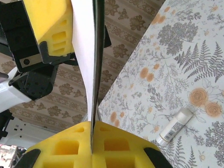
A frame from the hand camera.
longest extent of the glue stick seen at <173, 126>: 102 mm.
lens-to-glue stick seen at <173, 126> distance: 354 mm.
